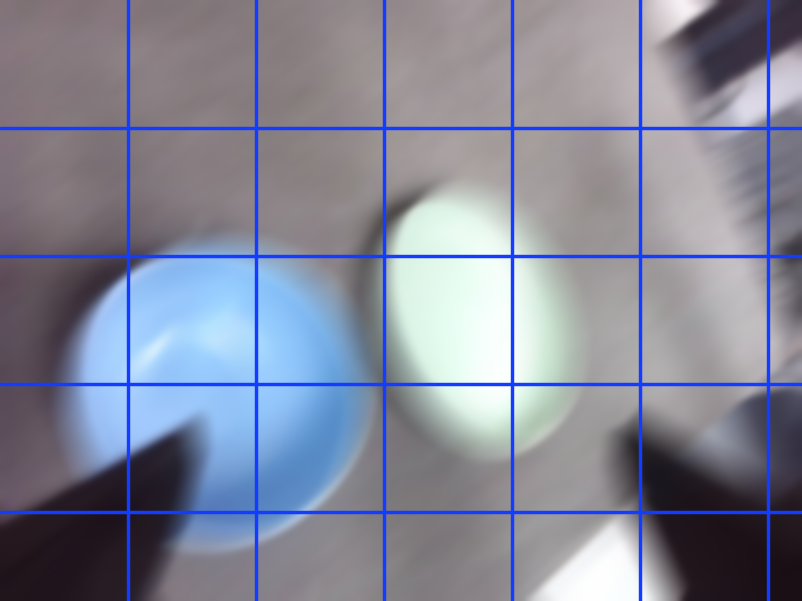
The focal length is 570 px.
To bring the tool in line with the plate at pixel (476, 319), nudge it right.
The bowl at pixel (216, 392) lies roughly 21.0 cm from the fingertips.
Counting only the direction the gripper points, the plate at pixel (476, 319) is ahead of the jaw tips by 31.4 cm.
